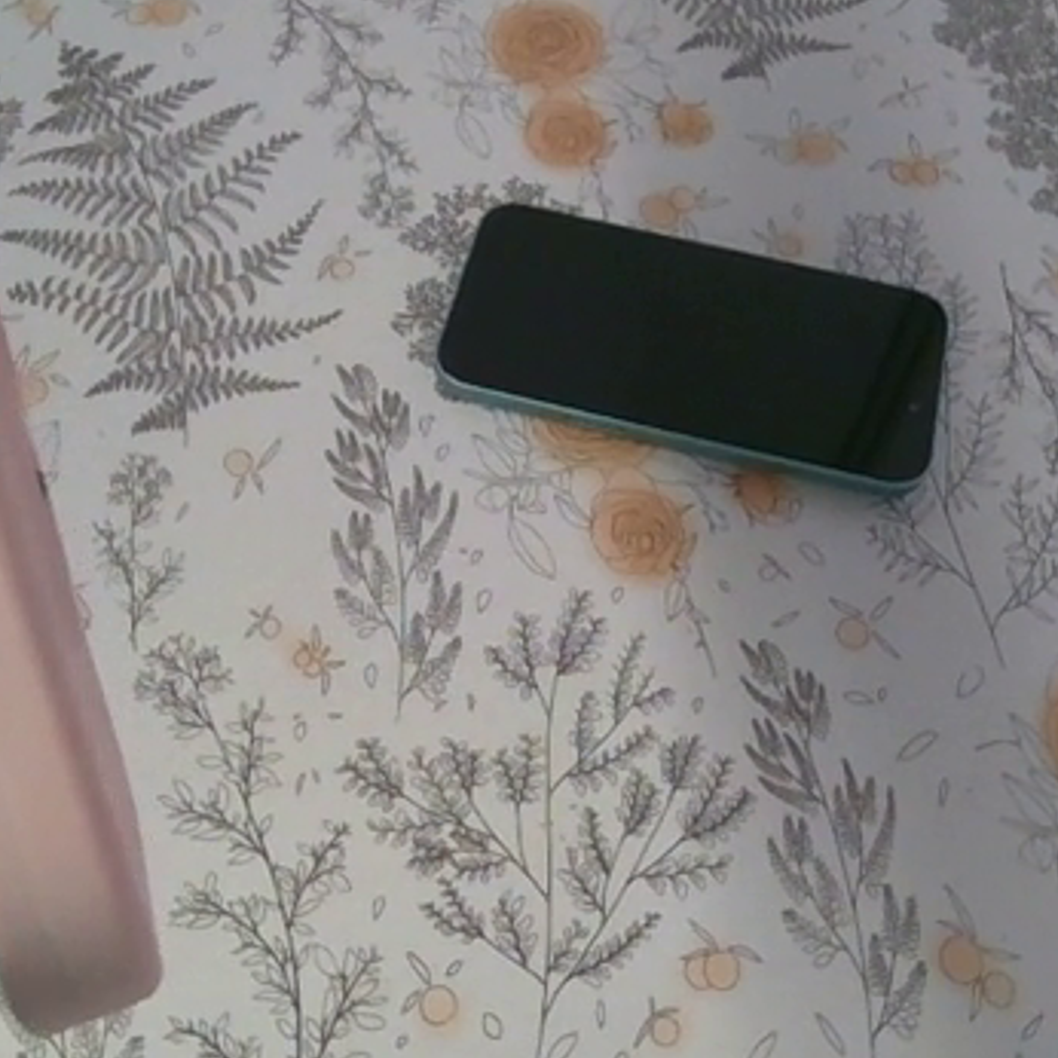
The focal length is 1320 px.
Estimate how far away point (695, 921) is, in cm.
32.8
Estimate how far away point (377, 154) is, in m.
0.427
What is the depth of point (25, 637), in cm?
9.8
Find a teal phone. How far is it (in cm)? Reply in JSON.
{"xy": [717, 350], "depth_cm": 39.0}
